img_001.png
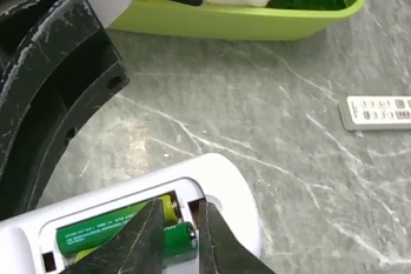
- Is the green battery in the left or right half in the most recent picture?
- Left
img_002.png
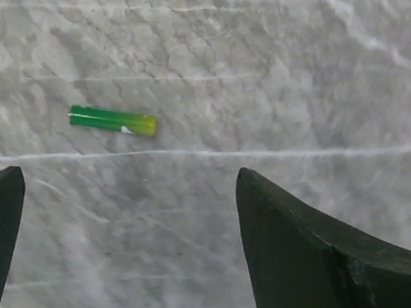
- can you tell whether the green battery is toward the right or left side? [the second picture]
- Left
